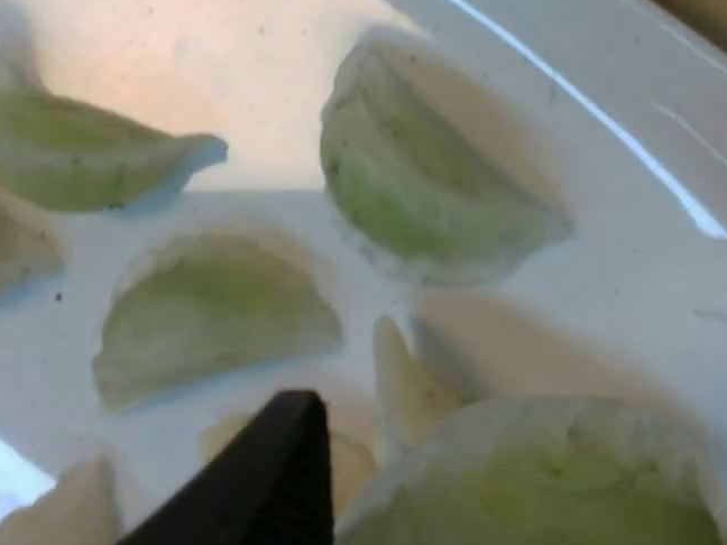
How far does the pale green pleated dumpling at pixel x=452, y=224 extend at its longest?
=> Roughly 45 millimetres at its longest.
Edge to edge, how wide is the pale green pleated dumpling at pixel x=452, y=224?
=> Roughly 26 millimetres.
